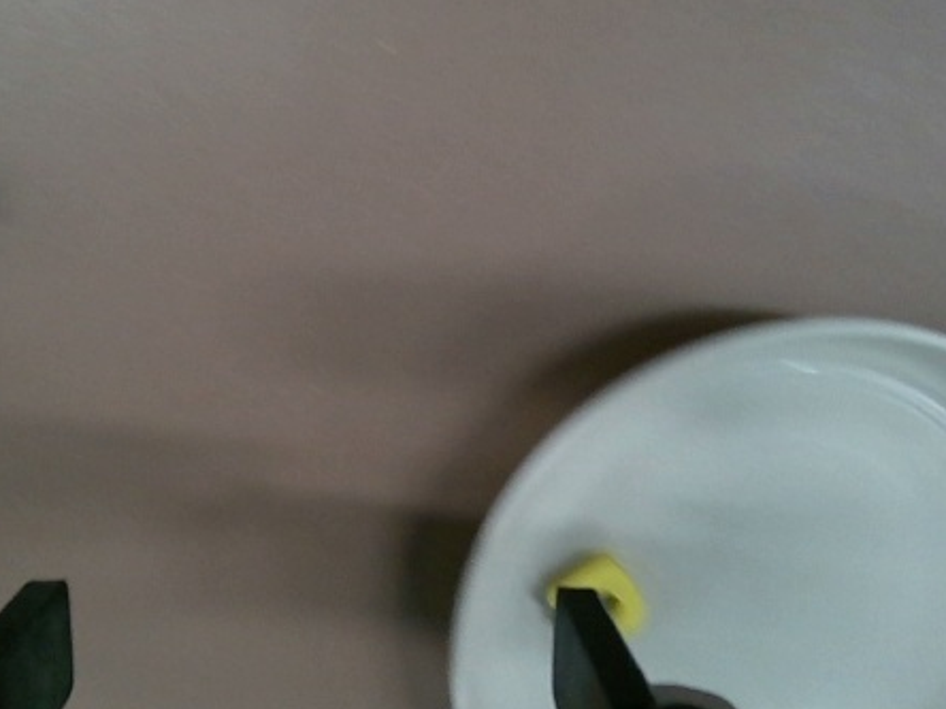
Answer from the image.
How should I move, left or right, to get my gripper in line with the beige plate at (838, 492)?
Answer: Right.
What's the range from the camera to the beige plate at (838, 492)?
Answer: Around 24.5 centimeters.
